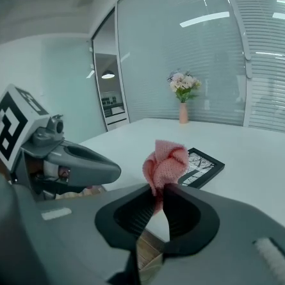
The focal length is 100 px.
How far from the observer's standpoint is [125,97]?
103.8 cm

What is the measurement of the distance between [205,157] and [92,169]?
0.259 m

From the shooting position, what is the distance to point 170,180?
10.0 cm

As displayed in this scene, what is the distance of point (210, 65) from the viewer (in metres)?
0.351

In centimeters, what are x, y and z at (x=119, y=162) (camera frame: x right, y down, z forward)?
(-7.4, 6.5, 31.9)

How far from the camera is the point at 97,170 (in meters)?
0.120

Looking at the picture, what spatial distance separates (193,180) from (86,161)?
0.198 meters

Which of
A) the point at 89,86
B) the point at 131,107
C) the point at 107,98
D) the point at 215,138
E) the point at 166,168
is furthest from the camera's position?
the point at 107,98

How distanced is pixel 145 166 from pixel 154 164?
0.011 m

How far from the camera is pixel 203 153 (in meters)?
0.244

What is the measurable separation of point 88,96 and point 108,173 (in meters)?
1.905

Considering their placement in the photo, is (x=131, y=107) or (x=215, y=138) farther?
(x=131, y=107)

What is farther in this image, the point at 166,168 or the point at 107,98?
the point at 107,98

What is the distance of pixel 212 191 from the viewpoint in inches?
5.99

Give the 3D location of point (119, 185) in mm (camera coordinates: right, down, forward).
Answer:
(-59, 106, 233)

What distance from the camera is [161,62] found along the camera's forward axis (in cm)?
55.9

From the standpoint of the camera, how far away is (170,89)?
60.5 cm
